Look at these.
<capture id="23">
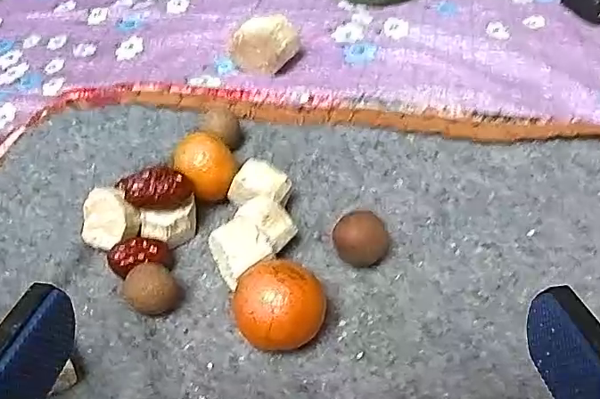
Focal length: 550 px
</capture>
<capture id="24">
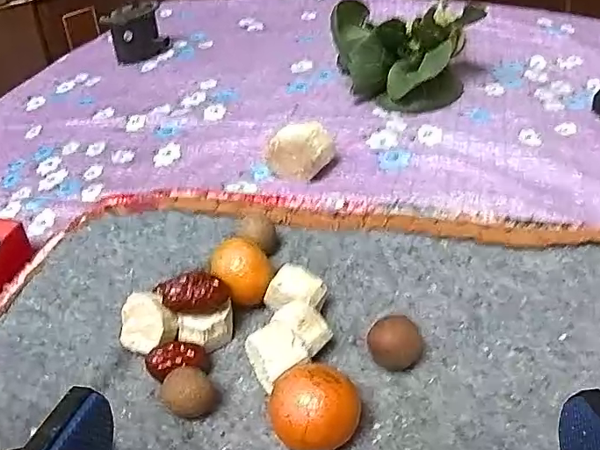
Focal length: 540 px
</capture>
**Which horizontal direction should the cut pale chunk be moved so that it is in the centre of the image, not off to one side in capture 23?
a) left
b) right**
b) right

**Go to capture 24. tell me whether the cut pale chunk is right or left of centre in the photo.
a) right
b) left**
b) left

